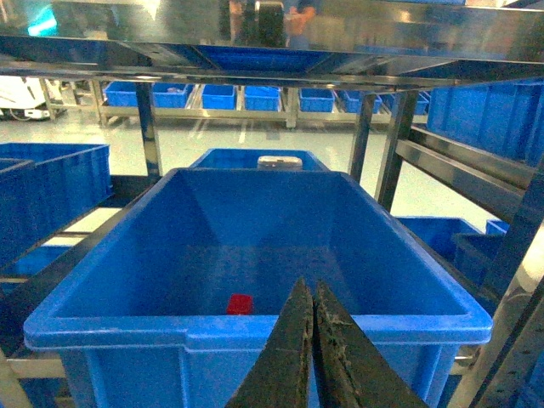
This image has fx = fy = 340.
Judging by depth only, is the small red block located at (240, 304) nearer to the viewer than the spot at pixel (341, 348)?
No
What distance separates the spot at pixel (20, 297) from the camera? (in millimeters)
464 mm
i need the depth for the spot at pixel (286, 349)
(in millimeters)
71 mm
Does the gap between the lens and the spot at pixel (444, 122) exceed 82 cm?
Yes
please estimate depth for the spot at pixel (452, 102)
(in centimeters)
101.0 cm
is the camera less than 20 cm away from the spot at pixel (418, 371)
No
